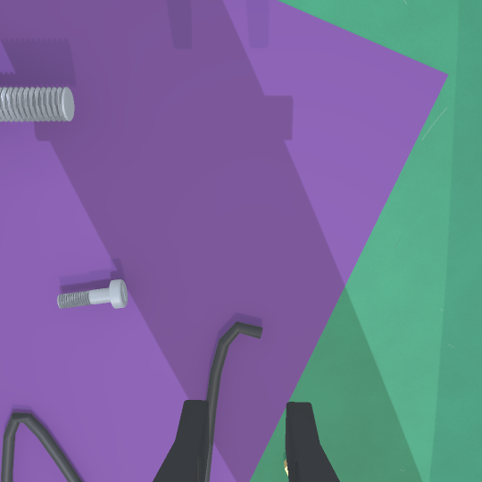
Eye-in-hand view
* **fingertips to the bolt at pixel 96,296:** 14 cm
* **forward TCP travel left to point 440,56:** 12 cm
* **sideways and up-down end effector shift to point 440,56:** 9 cm to the right, 12 cm up
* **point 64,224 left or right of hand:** left
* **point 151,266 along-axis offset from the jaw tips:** 12 cm
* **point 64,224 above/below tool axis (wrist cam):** 4 cm up
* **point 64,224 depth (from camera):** 27 cm
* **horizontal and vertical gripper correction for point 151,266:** 5 cm to the left, 1 cm up
